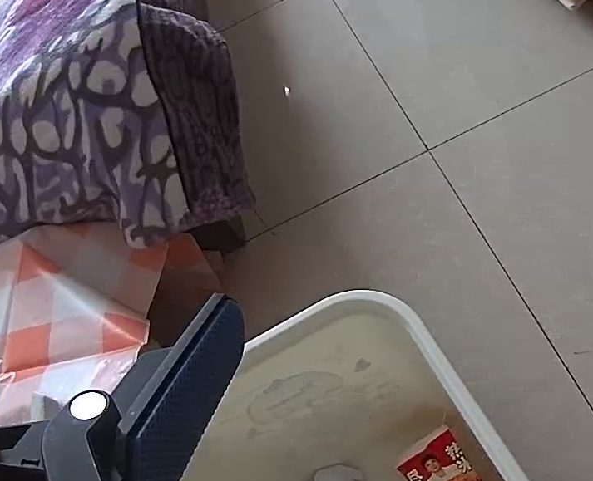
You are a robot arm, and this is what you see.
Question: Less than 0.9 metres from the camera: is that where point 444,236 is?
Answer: yes

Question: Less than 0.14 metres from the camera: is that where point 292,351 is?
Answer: no

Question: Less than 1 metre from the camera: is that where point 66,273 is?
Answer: yes

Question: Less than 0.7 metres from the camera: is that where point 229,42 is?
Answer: no

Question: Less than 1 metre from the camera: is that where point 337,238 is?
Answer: yes

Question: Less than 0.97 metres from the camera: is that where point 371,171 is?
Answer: yes

